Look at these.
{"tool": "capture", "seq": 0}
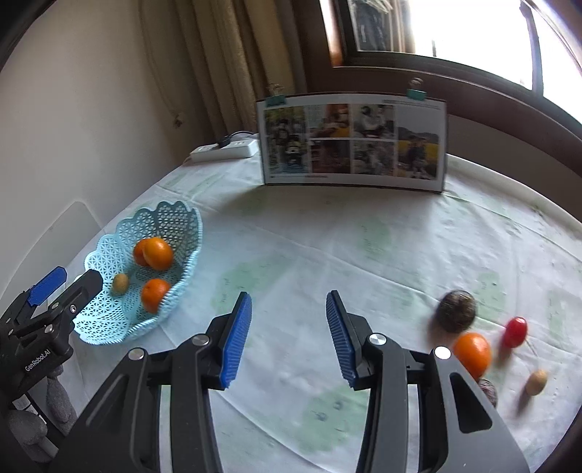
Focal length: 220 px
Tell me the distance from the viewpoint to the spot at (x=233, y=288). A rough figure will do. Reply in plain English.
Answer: The camera is separated from the spot at (x=233, y=288) by 23 cm.
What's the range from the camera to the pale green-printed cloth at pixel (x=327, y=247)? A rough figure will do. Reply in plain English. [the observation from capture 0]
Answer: The distance between the lens and the pale green-printed cloth at pixel (x=327, y=247) is 25 cm.
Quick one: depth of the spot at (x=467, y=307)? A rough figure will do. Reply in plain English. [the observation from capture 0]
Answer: From where the picture was taken, the spot at (x=467, y=307) is about 14 cm away.
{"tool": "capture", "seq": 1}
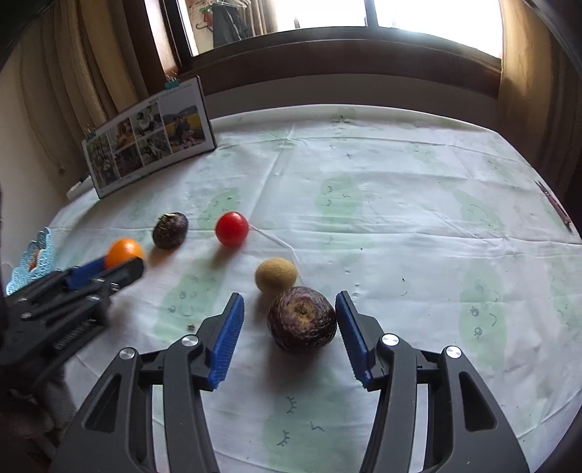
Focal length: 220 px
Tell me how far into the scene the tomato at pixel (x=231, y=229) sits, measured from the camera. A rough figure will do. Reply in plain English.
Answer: The depth of the tomato at pixel (x=231, y=229) is 18 cm.
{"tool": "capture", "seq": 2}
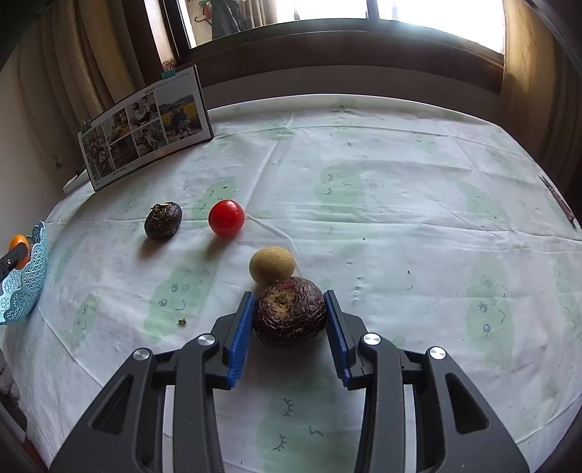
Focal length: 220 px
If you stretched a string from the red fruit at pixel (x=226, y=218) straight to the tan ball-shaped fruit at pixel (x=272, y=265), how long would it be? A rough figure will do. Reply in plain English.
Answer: The 3D distance between the red fruit at pixel (x=226, y=218) and the tan ball-shaped fruit at pixel (x=272, y=265) comes to 6 cm.
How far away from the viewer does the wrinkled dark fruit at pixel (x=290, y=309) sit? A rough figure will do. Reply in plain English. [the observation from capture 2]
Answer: The distance from the camera to the wrinkled dark fruit at pixel (x=290, y=309) is 10 cm.
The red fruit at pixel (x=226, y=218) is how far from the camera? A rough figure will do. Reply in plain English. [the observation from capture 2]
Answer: From the lens, the red fruit at pixel (x=226, y=218) is about 16 cm away.
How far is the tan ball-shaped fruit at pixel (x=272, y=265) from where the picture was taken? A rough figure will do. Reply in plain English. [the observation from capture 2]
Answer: The camera depth at the tan ball-shaped fruit at pixel (x=272, y=265) is 13 cm.
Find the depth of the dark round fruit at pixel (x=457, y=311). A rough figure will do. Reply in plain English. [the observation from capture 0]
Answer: The z-distance from the camera to the dark round fruit at pixel (x=457, y=311) is 14 cm.
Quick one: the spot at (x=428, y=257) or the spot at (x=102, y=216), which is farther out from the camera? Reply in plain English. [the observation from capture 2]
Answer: Between the spot at (x=102, y=216) and the spot at (x=428, y=257), the more distant from the lens is the spot at (x=102, y=216).
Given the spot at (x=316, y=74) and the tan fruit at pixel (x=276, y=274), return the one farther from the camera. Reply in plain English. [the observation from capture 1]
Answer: Of the spot at (x=316, y=74) and the tan fruit at pixel (x=276, y=274), the one with the larger depth is the spot at (x=316, y=74).
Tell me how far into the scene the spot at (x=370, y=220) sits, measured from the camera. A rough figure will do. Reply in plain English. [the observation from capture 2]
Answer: Seen from the camera, the spot at (x=370, y=220) lies at a depth of 16 cm.
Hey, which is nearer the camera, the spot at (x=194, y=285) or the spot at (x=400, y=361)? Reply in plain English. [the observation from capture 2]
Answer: Of the spot at (x=194, y=285) and the spot at (x=400, y=361), nearest the camera position is the spot at (x=400, y=361).
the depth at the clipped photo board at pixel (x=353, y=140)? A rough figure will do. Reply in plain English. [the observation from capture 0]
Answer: The depth of the clipped photo board at pixel (x=353, y=140) is 29 cm.
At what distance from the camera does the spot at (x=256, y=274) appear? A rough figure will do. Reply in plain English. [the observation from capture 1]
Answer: As far as I can tell, the spot at (x=256, y=274) is 14 cm from the camera.
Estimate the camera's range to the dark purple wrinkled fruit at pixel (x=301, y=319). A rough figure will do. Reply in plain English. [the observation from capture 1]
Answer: The dark purple wrinkled fruit at pixel (x=301, y=319) sits 11 cm from the camera.
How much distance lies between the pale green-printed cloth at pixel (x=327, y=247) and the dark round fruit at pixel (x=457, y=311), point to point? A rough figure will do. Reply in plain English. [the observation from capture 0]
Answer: distance from the pale green-printed cloth at pixel (x=327, y=247) to the dark round fruit at pixel (x=457, y=311) is roughly 15 cm
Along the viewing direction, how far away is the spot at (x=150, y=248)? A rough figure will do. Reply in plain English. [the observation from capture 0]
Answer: The spot at (x=150, y=248) is at a depth of 23 cm.
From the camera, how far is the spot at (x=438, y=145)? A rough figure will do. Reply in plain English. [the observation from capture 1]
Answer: The estimated depth of the spot at (x=438, y=145) from the camera is 26 cm.
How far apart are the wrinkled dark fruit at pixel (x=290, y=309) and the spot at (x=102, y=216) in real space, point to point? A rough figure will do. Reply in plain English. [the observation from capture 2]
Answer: The estimated distance from the spot at (x=102, y=216) to the wrinkled dark fruit at pixel (x=290, y=309) is 33 cm.
